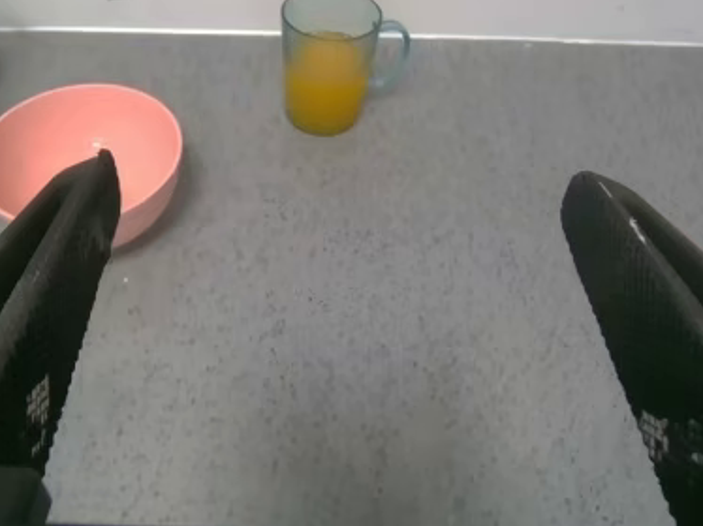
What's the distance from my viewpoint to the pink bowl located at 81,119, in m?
about 0.499 m
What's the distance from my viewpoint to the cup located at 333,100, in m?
about 0.531 m
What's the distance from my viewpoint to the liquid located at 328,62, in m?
about 0.497 m
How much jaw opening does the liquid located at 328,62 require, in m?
about 0.070 m
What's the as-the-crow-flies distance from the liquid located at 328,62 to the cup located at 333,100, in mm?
about 42 mm
